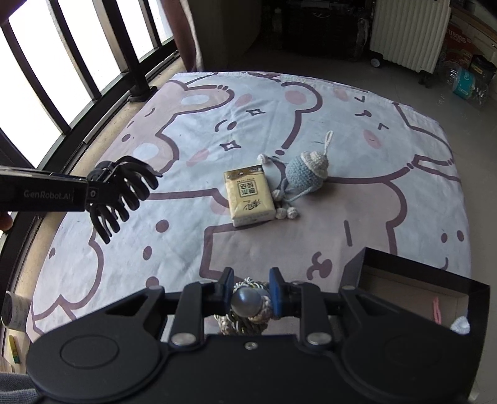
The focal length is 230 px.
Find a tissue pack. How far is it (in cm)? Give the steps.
Location: (250, 199)
Edge pixels: (228, 200), (269, 191)
Span in the image = sqrt((269 - 228)^2 + (200 - 191)^2) = 42 px
True span: about 5.4 cm
Distance from the camera = focal length * true span / span in the image = 230 * 5.4 / 42 = 29.6 cm
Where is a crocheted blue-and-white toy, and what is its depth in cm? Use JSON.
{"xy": [306, 174], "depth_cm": 28.2}
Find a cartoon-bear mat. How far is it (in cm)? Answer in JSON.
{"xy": [280, 103], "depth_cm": 42.2}
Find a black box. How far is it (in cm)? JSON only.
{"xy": [416, 280], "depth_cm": 22.0}
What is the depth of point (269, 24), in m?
0.859
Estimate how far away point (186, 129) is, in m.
0.408
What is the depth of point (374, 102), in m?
0.404
